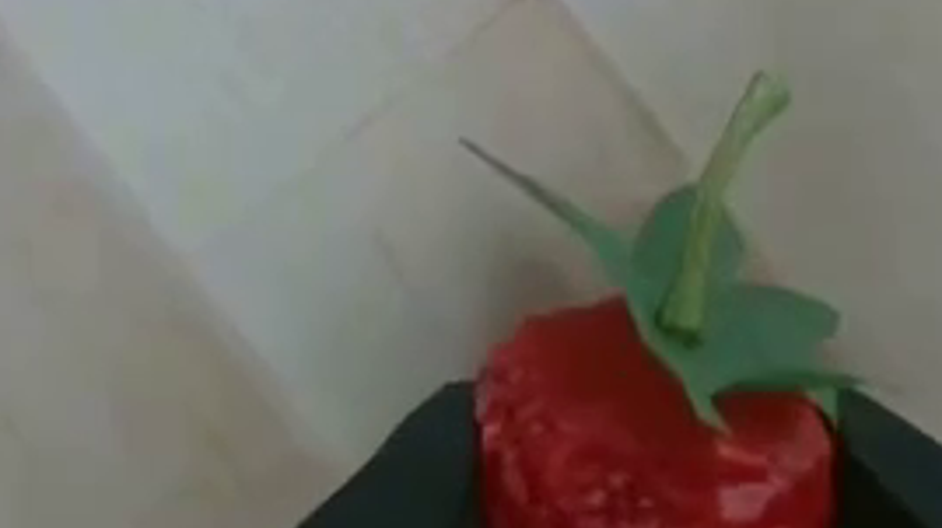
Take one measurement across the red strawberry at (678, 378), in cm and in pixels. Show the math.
Physical span ≈ 2.9 cm
Endpoints: (482, 422), (817, 347)
Apparent span = √((817 - 482)² + (422 - 347)²) = 343 px
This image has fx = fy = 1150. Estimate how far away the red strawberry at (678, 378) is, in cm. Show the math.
Depth = focal length · physical span / apparent span = 1150 · 2.9 / 343 = 9.7 cm
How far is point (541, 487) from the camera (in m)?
0.089
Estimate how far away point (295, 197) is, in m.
0.111
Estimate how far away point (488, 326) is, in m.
0.111
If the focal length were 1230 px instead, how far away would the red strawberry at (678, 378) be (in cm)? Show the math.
Depth = focal length · physical span / apparent span = 1230 · 2.9 / 343 = 10.4 cm
